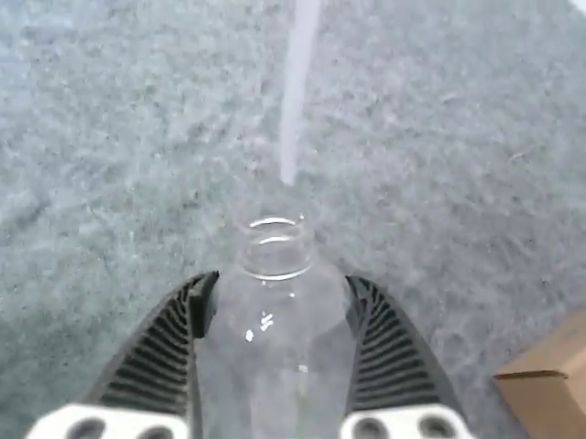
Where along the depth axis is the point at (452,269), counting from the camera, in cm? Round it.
approx. 23 cm
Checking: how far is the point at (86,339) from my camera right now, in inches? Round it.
approx. 8 in
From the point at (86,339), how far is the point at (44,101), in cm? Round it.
approx. 14 cm
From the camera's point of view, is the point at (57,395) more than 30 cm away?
nope
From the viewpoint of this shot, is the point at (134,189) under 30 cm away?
yep
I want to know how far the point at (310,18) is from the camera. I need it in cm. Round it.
approx. 29 cm
